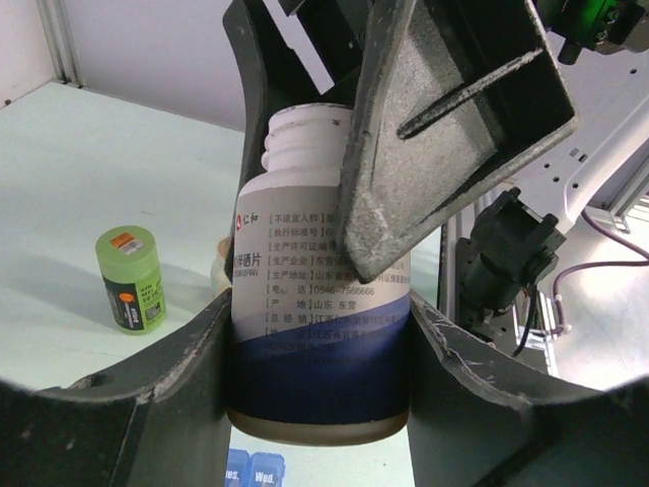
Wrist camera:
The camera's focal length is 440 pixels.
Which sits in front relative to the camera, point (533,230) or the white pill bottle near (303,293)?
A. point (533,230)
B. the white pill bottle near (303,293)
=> B
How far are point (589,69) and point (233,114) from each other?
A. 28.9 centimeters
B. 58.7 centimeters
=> B
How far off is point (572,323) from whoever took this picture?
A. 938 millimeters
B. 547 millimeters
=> B
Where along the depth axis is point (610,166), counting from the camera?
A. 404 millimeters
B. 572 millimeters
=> A
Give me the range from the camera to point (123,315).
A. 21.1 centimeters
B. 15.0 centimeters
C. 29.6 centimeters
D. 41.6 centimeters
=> D
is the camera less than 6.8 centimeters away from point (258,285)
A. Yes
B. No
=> B
